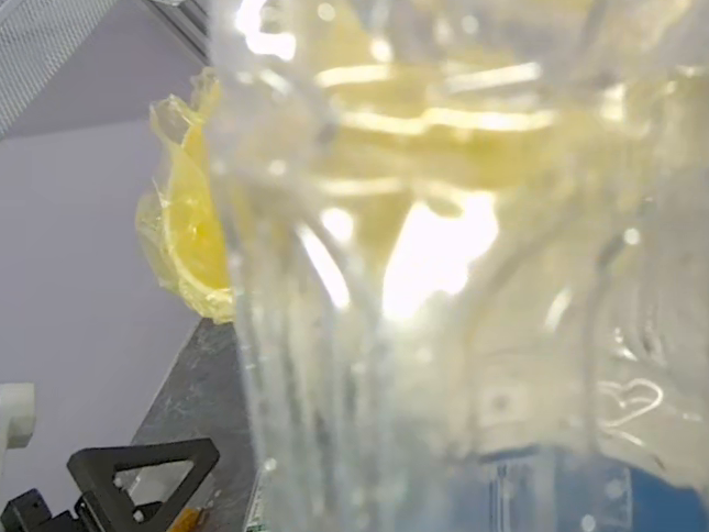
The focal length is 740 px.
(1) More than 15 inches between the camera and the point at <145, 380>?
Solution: yes
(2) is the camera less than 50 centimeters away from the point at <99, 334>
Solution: no
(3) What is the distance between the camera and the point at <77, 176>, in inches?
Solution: It's about 35.0 inches away.
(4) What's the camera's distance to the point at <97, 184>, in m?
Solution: Roughly 0.901 meters from the viewpoint.
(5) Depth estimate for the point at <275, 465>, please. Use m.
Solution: Looks like 0.075 meters.
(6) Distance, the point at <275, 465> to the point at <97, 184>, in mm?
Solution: Approximately 870 millimeters.
